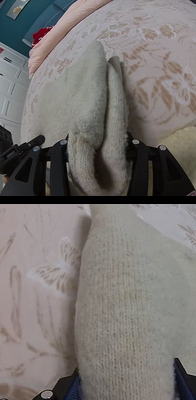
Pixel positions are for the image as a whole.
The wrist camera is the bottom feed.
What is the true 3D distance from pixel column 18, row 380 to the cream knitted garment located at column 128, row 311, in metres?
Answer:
approx. 0.111 meters
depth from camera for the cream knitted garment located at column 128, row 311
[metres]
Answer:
approx. 0.112 meters
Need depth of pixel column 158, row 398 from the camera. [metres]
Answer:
approx. 0.084 meters
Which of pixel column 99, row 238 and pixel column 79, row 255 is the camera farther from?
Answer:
pixel column 79, row 255
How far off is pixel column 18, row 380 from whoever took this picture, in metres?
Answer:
approx. 0.121 meters
